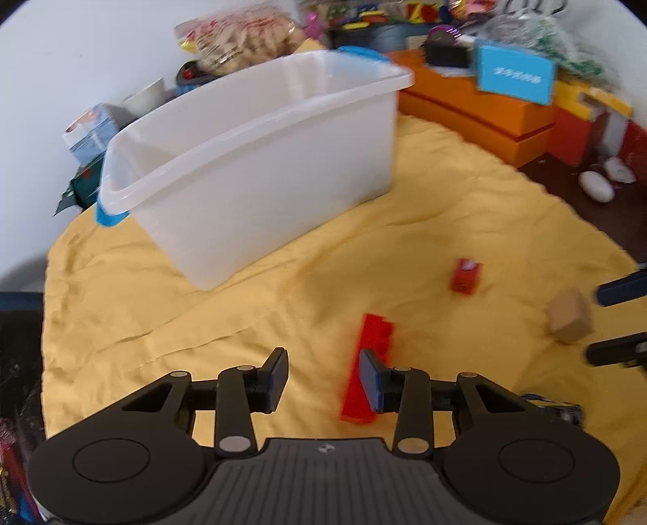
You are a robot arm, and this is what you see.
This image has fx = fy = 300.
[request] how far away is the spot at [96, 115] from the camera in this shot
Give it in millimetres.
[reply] The spot at [96, 115] sits about 364 millimetres away.
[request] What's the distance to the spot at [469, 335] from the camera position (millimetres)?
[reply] Looks like 206 millimetres.
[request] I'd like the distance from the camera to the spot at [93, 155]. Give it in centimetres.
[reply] The spot at [93, 155] sits about 40.6 centimetres away.
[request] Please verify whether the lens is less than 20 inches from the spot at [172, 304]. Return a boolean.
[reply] True
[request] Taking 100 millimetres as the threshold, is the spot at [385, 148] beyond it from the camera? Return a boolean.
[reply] True
